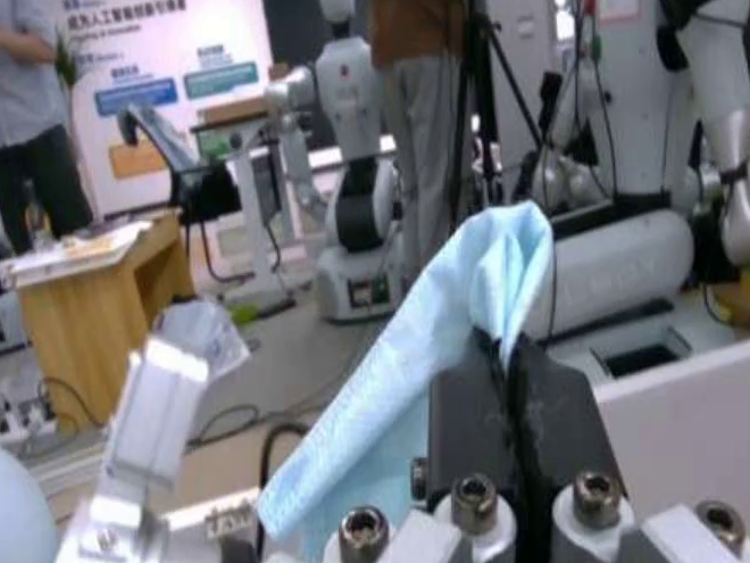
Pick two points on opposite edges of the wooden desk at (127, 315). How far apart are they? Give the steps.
Real size ≈ 60.0 cm
Opposite edges: (34, 349), (192, 292)
Size in pixels = √((192 − 34)² + (349 − 292)²) = 168 px
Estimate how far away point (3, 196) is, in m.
2.48
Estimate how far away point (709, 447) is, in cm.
62.7
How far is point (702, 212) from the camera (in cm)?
116.4
